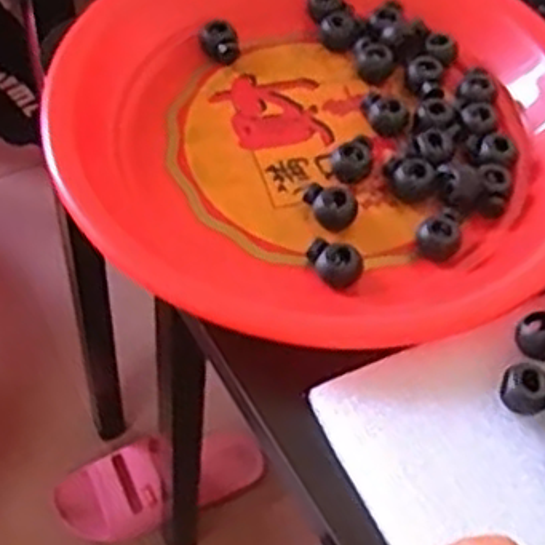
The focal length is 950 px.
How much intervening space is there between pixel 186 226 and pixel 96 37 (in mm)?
109

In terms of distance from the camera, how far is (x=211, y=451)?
1.137m

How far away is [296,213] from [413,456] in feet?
0.381

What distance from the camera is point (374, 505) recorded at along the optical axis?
32.6 cm

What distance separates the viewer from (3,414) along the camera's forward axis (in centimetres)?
116.4

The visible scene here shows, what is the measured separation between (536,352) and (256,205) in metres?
0.126

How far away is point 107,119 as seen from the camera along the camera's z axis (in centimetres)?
40.4

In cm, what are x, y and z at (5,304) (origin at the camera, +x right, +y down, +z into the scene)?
(-35.1, 4.2, 122.8)

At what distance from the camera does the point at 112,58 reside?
0.428 metres

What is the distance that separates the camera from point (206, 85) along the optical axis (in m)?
0.436

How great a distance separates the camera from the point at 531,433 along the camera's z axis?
33.8cm

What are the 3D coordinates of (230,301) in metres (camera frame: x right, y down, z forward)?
(-0.016, 0.011, 0.351)

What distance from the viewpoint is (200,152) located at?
414 mm

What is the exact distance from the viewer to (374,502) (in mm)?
327

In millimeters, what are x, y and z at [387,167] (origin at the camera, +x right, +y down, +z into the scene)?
(48, -45, 409)
